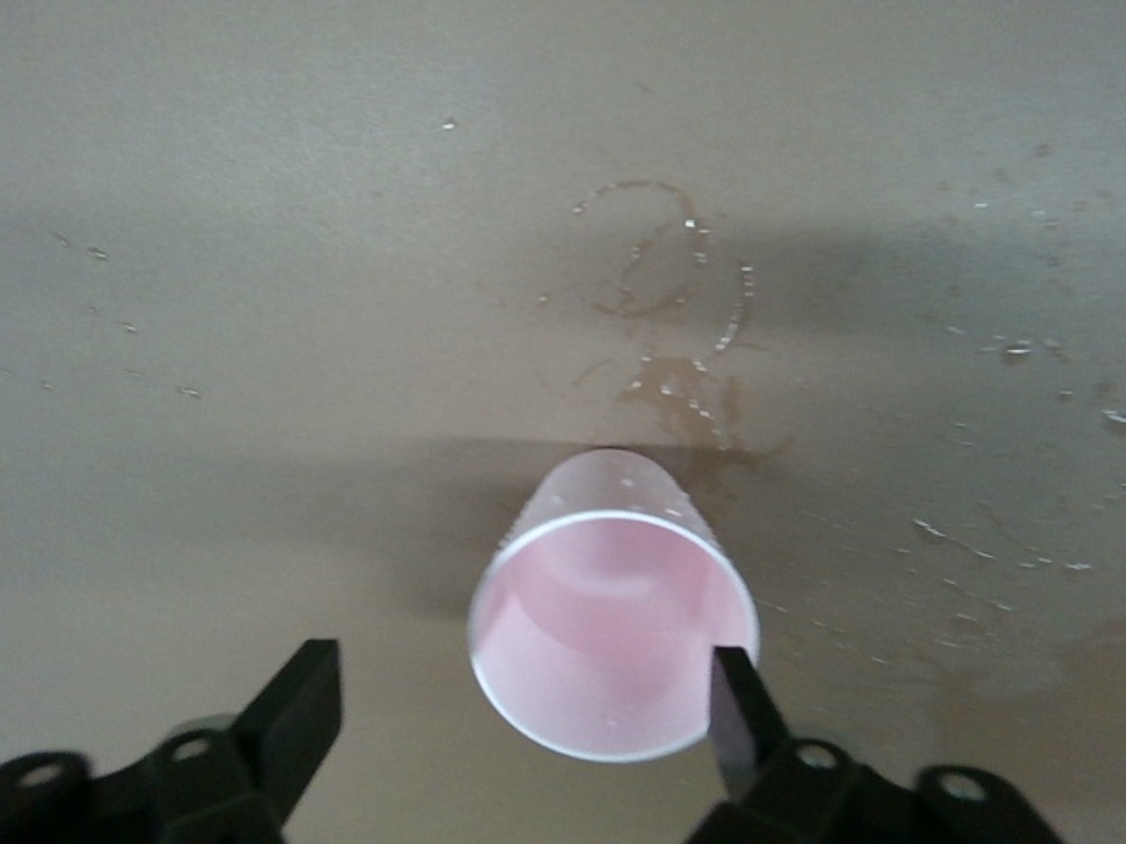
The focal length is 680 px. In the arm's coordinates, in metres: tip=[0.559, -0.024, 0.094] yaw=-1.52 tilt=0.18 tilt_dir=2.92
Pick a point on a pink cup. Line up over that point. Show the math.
Pink cup: at (560, 667)
Where the gripper would land: (553, 526)
Gap right in the picture ≈ 0.006 m
Gap up in the picture ≈ -0.027 m
Picture right, in the arm's axes = (cos(yaw), sin(yaw)) = (cos(-1.52), sin(-1.52)) = (0.051, -0.999)
Picture up, in the arm's axes = (-sin(yaw), cos(yaw)) = (0.999, 0.051)
Move = gap right × picture right + gap up × picture up = 0.006 × (0.051, -0.999) + (-0.027) × (0.999, 0.051) = (-0.027, -0.007) m
New position = tip + move = (0.559, -0.024) + (-0.027, -0.007) = (0.532, -0.031) m
Distance to move = √((-0.027)² + (-0.007)²) = 0.028 m
Lined up before moving (within 0.02 m)? 0.028 ≥ 0.02, so no
